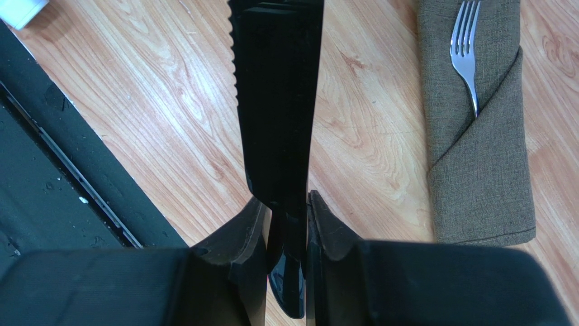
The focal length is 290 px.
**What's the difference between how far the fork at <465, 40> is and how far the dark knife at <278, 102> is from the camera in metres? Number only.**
0.154

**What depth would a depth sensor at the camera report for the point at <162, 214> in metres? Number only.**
0.241

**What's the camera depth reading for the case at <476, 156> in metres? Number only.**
0.232

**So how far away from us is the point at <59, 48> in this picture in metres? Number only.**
0.227

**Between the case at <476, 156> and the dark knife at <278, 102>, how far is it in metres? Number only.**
0.214

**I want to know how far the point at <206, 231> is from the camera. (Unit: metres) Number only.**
0.244

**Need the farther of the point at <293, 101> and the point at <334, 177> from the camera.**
point at <334, 177>

